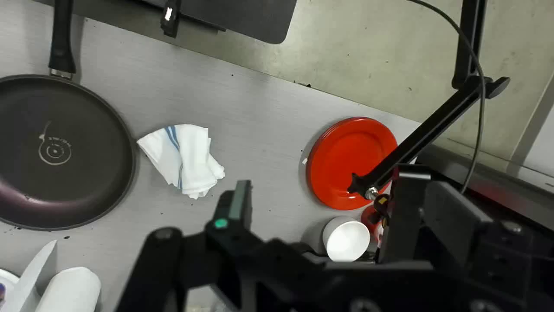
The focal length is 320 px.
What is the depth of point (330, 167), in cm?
76.8
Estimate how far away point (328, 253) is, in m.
0.778
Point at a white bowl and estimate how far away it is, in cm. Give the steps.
Pixel: (346, 238)
Opposite edges: (322, 238), (369, 238)
Apparent span = 369 − 322 = 47 px
Physical span ≈ 12.3 cm
Distance from the camera = focal length × physical span / apparent span = 320 × 12.3 / 47 = 83.7 cm
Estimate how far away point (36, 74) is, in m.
0.547
